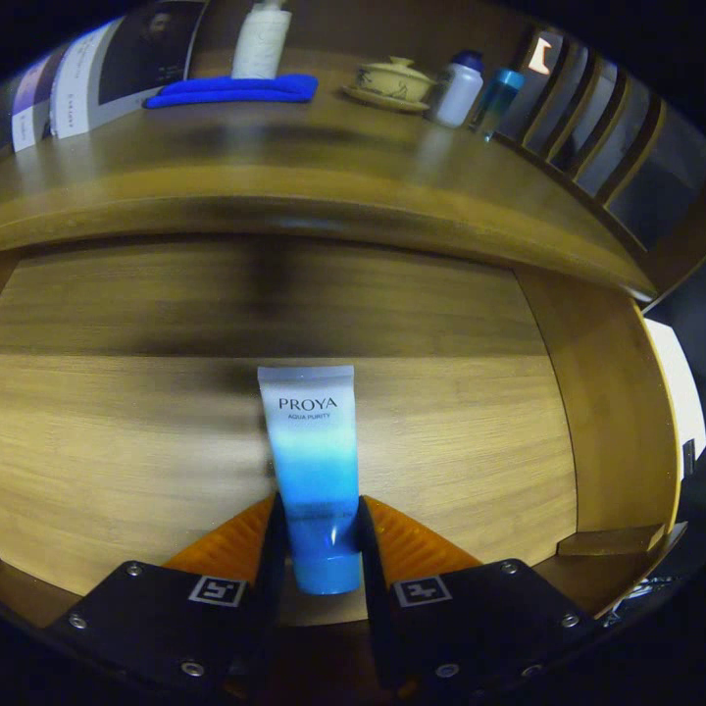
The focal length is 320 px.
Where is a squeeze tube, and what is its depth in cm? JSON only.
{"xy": [312, 462], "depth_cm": 12.3}
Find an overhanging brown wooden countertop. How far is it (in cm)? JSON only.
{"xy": [272, 187], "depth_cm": 9.2}
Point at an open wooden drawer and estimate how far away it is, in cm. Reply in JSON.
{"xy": [97, 462], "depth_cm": 14.3}
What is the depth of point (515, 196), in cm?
13.7
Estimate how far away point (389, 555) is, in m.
0.086
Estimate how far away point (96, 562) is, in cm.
11.4
